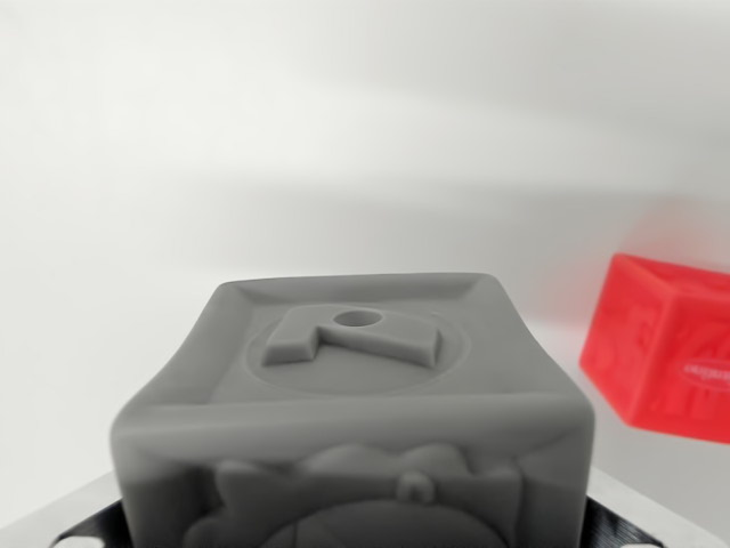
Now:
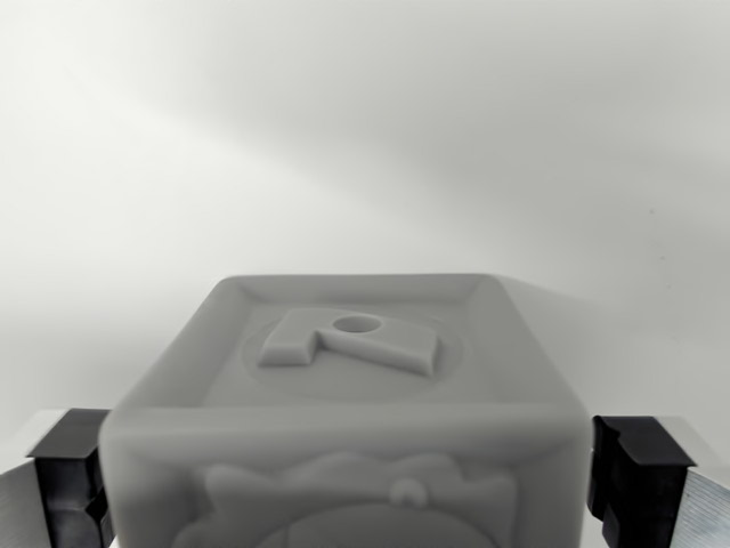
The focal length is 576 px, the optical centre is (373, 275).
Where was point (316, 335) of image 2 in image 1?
moved
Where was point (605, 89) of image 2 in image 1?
out of view
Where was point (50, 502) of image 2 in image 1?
out of view
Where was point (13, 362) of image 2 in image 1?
out of view
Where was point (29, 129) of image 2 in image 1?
out of view
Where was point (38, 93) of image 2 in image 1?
out of view
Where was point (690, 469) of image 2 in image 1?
out of view
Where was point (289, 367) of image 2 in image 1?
moved
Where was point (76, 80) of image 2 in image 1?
out of view
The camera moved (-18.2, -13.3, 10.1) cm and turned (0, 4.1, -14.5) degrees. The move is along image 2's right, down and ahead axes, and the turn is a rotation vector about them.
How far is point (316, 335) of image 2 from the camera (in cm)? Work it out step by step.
In image 1: it moved, so can't triangulate
Depth ~ 9.1 cm
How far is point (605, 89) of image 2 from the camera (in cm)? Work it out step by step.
In image 1: out of view, so can't triangulate
Depth ~ 10.5 cm
